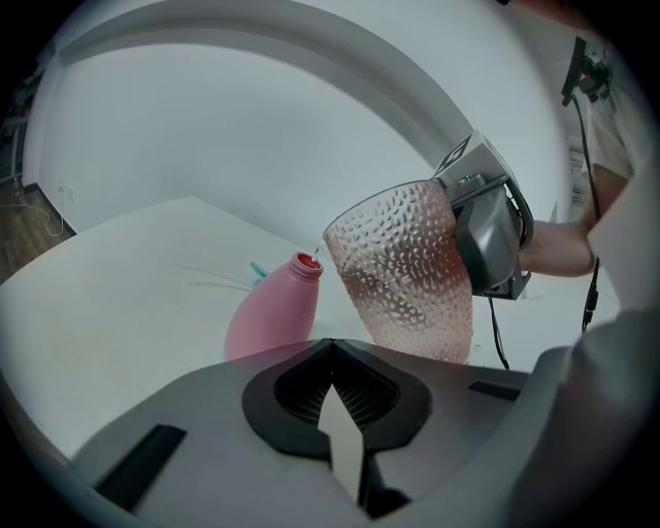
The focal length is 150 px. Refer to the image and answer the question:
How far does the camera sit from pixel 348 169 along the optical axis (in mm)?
500

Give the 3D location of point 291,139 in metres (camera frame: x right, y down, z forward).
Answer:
(-0.132, -0.412, 0.428)

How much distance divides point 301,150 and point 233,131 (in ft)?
0.820

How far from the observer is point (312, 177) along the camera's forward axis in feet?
1.630

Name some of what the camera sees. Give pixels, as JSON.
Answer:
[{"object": "white counter", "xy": [113, 278]}]

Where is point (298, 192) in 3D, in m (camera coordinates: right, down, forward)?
(-0.114, -0.251, 0.511)

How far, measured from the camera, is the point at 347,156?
47.8 centimetres

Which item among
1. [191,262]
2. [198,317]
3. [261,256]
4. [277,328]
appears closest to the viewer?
[277,328]

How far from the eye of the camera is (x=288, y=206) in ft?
1.728

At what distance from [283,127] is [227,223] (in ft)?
1.189

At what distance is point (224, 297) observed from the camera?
8.30 inches

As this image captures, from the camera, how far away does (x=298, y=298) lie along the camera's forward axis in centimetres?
11.3

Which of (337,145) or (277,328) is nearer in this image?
(277,328)

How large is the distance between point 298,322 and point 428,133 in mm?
791

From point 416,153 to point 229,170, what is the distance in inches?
27.53

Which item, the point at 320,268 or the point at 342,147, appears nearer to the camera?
the point at 320,268

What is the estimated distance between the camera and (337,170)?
0.497m

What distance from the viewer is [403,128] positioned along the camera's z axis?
44.8 cm
